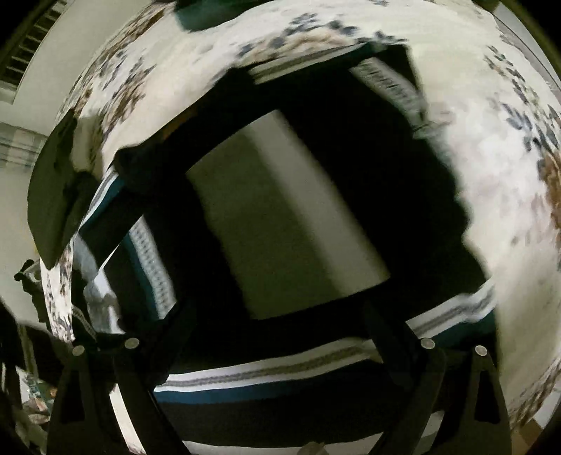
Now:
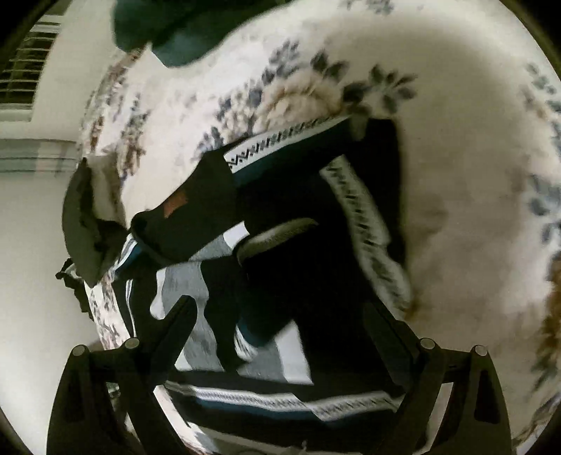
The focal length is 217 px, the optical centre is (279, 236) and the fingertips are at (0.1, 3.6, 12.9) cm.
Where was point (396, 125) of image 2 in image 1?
[406, 51]
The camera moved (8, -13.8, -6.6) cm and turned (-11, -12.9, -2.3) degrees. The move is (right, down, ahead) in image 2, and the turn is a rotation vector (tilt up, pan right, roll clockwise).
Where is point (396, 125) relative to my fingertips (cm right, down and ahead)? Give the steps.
Match in image 1: (406, 51)
Lens distortion: too large to triangulate
Estimated depth ≈ 14.4 cm
Right of the camera ≈ 9.7 cm
Down from the camera ≈ -9.3 cm
From the fingertips = (right, down, depth) - fingertips = (9.7, -9.3, 14.4) - (0.1, 3.6, 12.9) = (9.6, -12.9, 1.5) cm
If I closed now, would that point be between the fingertips? no
